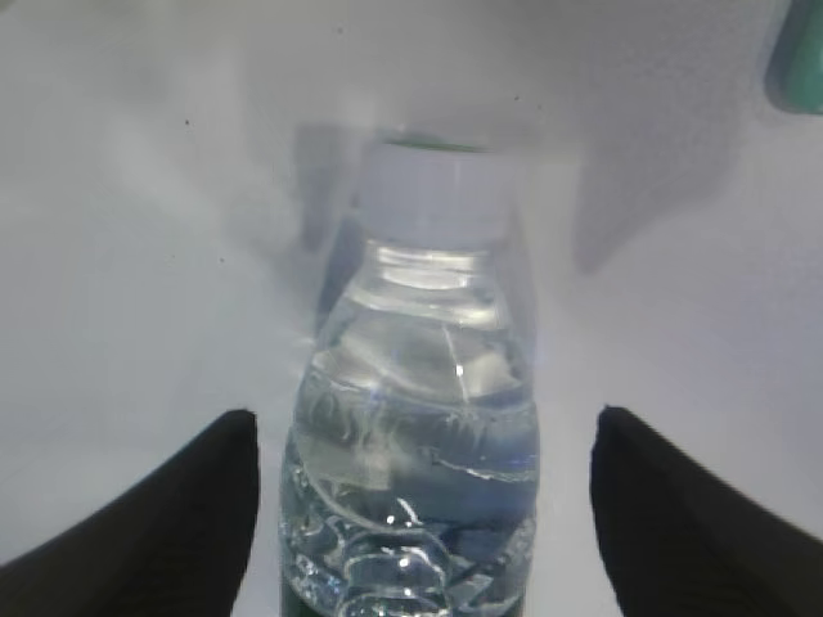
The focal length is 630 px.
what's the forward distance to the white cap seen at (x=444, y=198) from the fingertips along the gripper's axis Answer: 2.5 cm
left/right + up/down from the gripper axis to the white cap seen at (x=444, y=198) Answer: 0.4 cm to the right; 4.4 cm up
